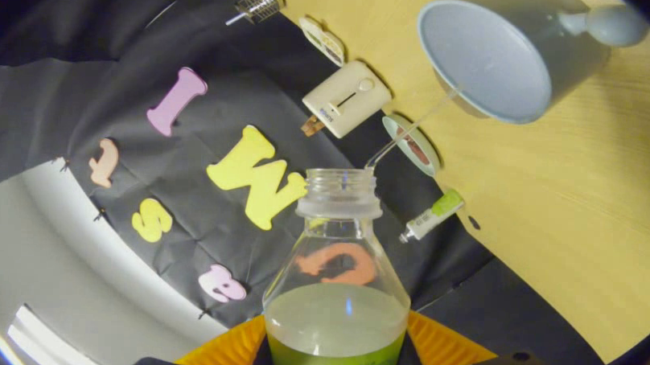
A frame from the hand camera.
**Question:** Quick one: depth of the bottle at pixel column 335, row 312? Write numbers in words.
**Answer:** Eighty-four millimetres

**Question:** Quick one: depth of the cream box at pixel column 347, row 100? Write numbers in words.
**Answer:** Four hundred ninety-eight millimetres

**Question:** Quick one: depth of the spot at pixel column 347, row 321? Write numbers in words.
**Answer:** Eighty-two millimetres

